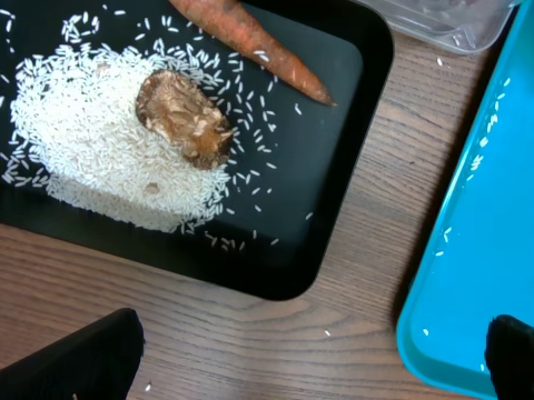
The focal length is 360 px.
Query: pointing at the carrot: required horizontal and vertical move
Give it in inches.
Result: 2.2 inches left and 3.0 inches up
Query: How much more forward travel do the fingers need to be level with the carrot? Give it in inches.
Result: 6.8 inches
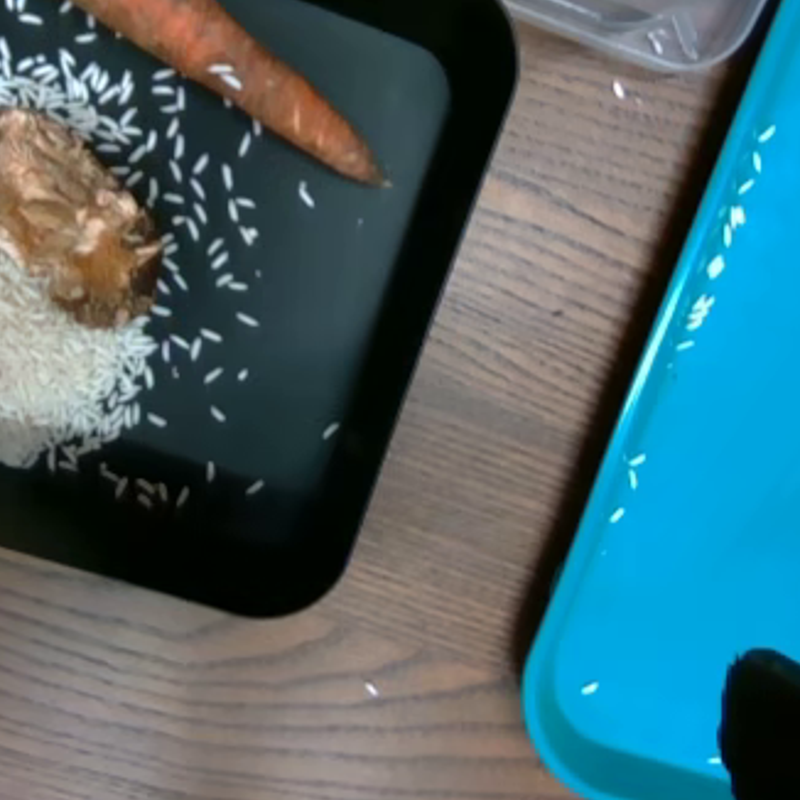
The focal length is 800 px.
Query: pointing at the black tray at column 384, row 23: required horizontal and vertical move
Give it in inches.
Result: 0.5 inches right and 2.7 inches up
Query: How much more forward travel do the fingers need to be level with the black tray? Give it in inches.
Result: 7.6 inches
